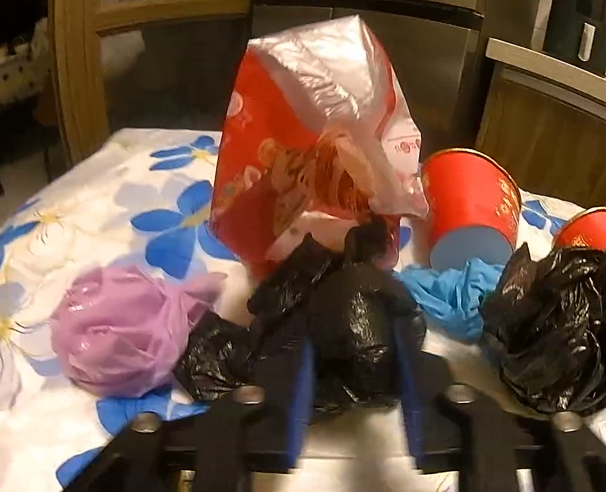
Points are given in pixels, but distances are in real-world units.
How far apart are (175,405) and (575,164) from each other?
0.850 metres

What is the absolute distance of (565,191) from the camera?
0.648m

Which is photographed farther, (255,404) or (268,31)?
(268,31)

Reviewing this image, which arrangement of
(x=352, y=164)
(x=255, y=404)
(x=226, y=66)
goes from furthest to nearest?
(x=226, y=66) → (x=352, y=164) → (x=255, y=404)

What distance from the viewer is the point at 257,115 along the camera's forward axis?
0.103m

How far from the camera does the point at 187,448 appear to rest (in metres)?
0.066

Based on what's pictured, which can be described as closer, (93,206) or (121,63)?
(93,206)

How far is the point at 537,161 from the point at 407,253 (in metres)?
0.683

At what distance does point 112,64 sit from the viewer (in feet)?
2.609

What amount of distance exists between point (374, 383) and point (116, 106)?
1.068 m

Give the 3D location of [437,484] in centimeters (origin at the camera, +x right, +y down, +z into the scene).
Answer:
(5.0, 9.7, 11.1)

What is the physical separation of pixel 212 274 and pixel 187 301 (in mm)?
43

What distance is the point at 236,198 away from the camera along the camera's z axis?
0.374 ft

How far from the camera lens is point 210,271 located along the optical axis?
202 mm

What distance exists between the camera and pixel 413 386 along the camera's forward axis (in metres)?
0.078

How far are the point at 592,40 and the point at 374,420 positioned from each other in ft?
3.549

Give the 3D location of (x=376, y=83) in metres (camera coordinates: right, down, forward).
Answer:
(0.024, -0.056, 0.110)

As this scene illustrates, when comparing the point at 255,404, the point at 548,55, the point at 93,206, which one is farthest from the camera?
the point at 548,55

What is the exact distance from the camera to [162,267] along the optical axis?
0.201 m

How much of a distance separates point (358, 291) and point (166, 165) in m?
0.272

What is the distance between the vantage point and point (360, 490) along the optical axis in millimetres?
111

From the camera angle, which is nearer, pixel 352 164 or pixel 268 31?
pixel 352 164

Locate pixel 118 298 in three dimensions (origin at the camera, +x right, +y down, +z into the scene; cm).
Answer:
(-7.7, 2.1, 13.2)
